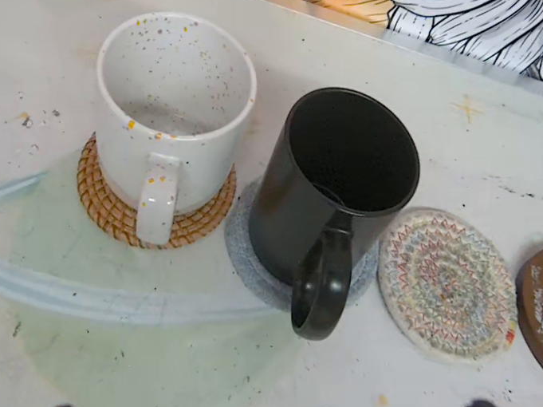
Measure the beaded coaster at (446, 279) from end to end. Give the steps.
Physical span ≈ 10.3 cm
Opposite edges: (447, 213), (447, 358)
Span in the image = 358 − 213 = 145 px
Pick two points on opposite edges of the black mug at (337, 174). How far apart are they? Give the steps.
Physical span ≈ 12.1 cm
Opposite edges: (276, 278), (380, 103)
Span in the image = √((380 − 276)² + (278 − 103)²) = 204 px
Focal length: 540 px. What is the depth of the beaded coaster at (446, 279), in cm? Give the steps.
Distance = focal length × physical span / span in the image = 540 × 10.3 / 145 = 38.4 cm
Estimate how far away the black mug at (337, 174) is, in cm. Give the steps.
Distance = focal length × physical span / span in the image = 540 × 12.1 / 204 = 32.0 cm
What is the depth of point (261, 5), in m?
0.510
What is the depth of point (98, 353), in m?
0.302
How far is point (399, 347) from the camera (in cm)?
35.0
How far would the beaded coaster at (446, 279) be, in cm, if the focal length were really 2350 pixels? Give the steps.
Distance = focal length × physical span / span in the image = 2350 × 10.3 / 145 = 166.9 cm
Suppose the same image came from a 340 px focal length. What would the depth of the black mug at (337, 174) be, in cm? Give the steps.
Distance = focal length × physical span / span in the image = 340 × 12.1 / 204 = 20.2 cm
